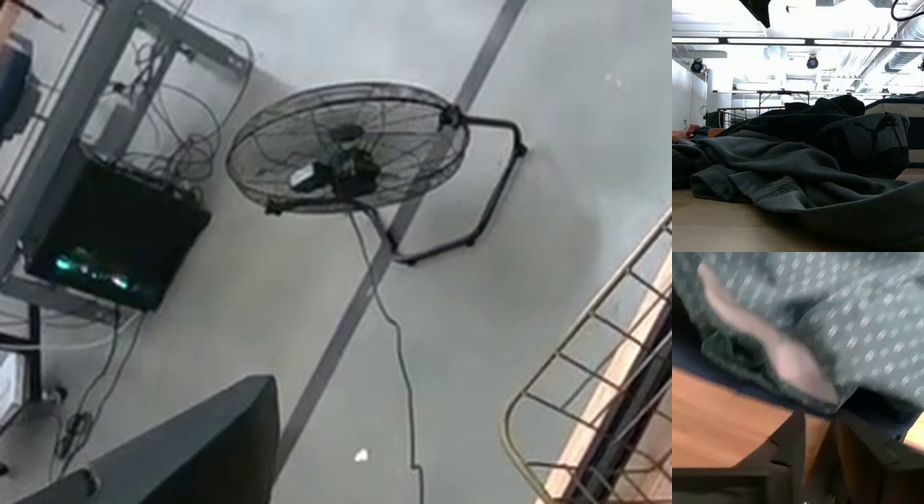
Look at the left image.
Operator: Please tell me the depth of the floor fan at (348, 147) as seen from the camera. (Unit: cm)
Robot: 167.3
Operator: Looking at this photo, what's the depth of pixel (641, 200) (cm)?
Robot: 150.7
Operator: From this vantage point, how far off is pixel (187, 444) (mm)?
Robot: 83
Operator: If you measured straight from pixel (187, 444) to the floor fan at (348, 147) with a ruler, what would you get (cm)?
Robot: 161.2
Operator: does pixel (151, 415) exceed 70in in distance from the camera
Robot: yes
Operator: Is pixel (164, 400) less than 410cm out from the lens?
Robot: yes
